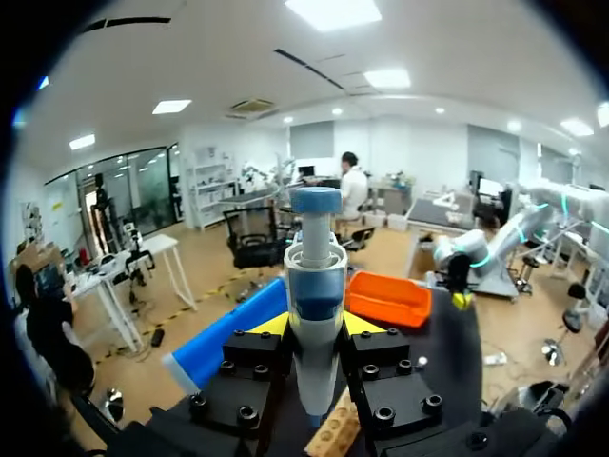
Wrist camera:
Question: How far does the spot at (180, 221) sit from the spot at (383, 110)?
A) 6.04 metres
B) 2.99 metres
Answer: A

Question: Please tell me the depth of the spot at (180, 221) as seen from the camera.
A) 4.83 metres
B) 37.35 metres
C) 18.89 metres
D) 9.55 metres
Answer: A

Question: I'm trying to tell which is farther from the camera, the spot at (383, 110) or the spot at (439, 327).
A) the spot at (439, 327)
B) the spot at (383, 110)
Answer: B

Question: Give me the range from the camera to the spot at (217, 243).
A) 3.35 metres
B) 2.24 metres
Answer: A

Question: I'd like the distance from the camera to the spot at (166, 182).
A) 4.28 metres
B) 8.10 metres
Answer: A

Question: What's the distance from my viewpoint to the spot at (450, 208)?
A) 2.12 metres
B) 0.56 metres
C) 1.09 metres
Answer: A

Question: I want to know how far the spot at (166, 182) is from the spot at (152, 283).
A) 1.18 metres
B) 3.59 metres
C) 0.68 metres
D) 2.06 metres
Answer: B

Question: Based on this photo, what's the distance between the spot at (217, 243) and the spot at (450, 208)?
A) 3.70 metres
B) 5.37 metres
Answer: A

